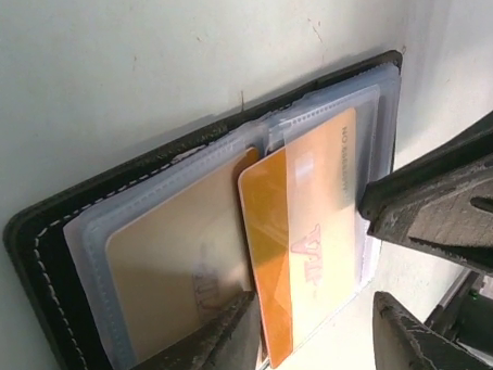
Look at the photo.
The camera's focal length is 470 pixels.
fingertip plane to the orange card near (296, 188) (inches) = 1.0
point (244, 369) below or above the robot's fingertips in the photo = below
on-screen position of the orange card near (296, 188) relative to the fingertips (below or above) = above
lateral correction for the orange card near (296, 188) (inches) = 0.2 left
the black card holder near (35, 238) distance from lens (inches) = 3.3
